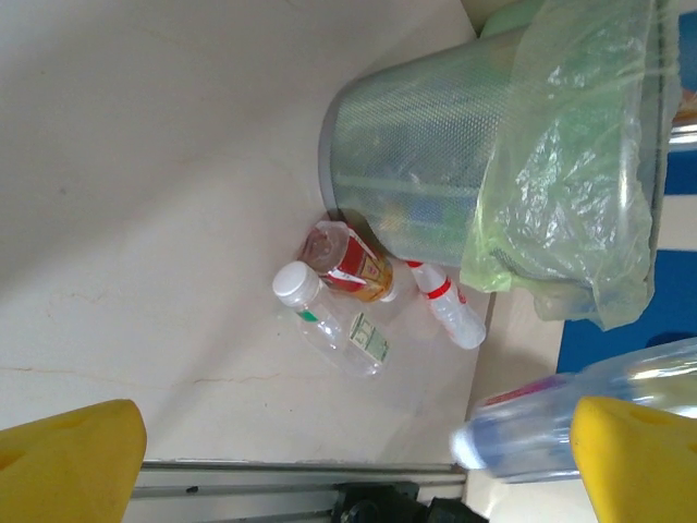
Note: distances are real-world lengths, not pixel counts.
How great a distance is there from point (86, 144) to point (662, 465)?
325mm

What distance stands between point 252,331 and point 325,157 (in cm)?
19.0

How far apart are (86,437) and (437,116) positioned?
1.125 ft

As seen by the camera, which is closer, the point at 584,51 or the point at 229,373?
the point at 584,51

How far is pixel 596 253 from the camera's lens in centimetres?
26.8

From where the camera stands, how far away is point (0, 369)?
0.825ft

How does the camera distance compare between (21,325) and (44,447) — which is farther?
(21,325)

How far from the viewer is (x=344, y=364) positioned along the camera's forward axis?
471 millimetres

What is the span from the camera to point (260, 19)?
378 mm

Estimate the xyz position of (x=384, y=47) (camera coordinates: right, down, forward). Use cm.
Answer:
(4.4, -26.2, 52.4)

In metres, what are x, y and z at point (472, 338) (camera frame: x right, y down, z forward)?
(0.188, 0.118, 0.653)

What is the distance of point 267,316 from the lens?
1.338 ft

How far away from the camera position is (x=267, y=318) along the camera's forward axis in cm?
40.8

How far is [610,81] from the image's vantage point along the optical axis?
256 millimetres

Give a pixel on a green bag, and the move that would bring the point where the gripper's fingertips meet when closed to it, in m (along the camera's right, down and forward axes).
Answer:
(566, 184), offset (0.135, -0.082, 0.173)

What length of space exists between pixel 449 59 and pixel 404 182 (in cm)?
11.4

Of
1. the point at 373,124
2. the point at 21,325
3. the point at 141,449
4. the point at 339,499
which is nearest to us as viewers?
the point at 141,449

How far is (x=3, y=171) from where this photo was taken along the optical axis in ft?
0.81
